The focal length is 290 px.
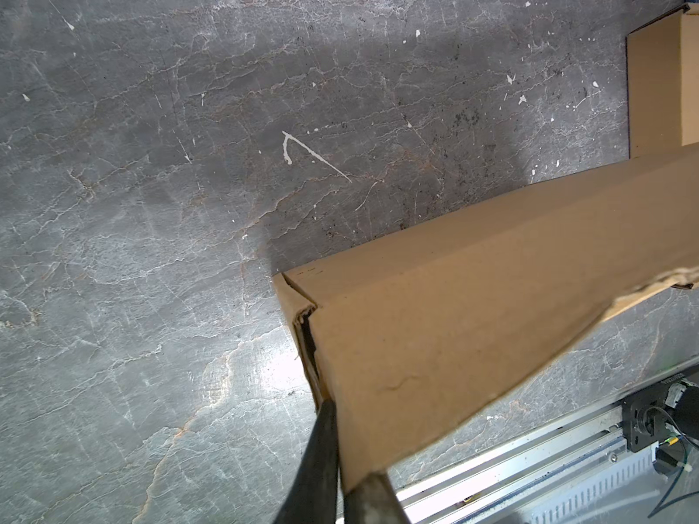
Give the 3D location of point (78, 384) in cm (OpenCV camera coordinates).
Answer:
(-19.7, 8.3, 21.1)

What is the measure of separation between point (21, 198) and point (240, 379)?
0.633 ft

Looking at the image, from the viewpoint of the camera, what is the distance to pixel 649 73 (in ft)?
1.102

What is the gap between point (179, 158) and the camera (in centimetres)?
21.5

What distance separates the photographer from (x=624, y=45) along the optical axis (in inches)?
13.81

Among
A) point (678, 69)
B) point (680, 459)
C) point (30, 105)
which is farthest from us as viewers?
point (680, 459)

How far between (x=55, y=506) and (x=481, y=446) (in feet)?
1.259

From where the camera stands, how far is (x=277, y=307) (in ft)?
0.823

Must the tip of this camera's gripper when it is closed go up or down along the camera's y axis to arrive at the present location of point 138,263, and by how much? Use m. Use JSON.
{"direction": "up", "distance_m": 0.046}

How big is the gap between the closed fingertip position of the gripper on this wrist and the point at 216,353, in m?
0.179

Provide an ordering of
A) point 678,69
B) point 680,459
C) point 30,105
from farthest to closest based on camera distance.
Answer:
1. point 680,459
2. point 678,69
3. point 30,105

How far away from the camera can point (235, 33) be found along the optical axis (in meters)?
0.217

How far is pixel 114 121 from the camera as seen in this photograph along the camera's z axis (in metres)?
0.199

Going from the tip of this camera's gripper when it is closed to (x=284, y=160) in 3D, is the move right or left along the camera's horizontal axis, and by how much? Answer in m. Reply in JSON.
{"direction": "left", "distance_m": 0.051}

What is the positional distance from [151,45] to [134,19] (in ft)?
0.058

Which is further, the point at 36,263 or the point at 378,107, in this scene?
the point at 378,107

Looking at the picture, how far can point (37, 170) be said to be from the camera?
0.619ft

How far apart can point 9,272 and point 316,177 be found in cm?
22.1

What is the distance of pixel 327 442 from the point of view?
0.080 meters

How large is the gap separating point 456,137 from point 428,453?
304 mm

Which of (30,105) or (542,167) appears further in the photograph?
(542,167)

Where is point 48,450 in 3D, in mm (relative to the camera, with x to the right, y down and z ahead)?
(-216, 126, 210)

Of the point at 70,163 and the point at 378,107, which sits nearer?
the point at 70,163

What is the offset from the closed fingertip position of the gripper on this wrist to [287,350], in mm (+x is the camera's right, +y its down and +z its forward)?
(-51, 25, 161)

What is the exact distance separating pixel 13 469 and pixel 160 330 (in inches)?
4.99

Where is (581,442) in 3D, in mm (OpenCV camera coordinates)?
(297, 216, 397)

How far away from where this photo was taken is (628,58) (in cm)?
35.0
